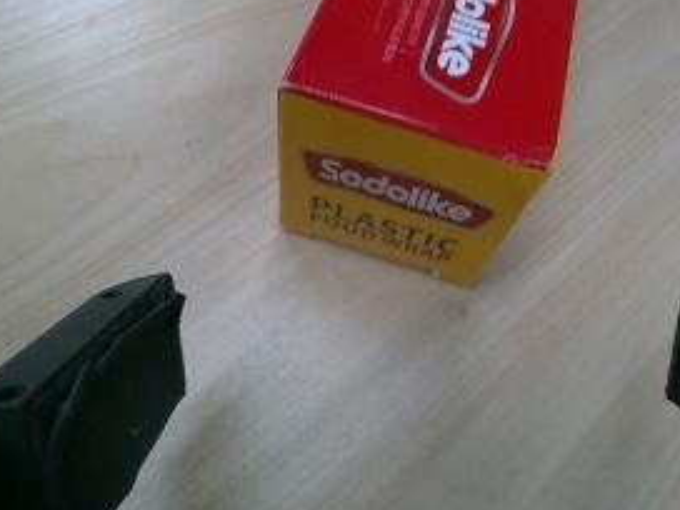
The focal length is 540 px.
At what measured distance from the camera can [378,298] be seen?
138mm

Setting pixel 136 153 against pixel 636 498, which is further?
pixel 136 153

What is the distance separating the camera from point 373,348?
0.133 m

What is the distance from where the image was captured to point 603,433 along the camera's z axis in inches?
5.03

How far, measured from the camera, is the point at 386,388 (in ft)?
0.422

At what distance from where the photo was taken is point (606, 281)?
0.479 ft

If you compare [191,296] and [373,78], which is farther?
[191,296]

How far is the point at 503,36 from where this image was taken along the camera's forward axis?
0.110 metres

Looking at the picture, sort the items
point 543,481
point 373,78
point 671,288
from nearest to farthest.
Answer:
point 373,78, point 543,481, point 671,288

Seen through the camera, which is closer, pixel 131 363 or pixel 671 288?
pixel 131 363

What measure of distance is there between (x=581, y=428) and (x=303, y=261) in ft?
0.263

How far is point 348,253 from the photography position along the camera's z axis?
0.143 metres

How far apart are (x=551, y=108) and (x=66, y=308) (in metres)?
0.116

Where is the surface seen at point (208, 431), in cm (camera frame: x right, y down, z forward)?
(-2.9, 3.9, 12.1)

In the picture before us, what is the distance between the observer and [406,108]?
10.0 cm

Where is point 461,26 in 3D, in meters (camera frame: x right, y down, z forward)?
(0.025, -0.047, 0.110)

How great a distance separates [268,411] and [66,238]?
2.61 inches

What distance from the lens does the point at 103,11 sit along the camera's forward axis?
0.171m

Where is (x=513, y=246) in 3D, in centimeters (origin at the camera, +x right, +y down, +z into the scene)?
(4.8, -0.2, 14.8)

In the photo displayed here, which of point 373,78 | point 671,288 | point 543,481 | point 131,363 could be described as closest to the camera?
point 131,363

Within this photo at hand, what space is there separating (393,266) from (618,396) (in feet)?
0.216

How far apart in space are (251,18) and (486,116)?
105 millimetres

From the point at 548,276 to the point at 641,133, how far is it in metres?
0.066
